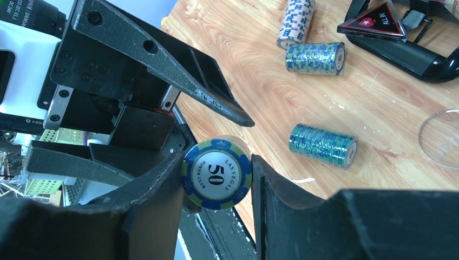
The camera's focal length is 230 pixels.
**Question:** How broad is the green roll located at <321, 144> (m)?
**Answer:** I'd put it at 0.036 metres.

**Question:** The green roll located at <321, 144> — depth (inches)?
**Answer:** Around 10.2 inches.

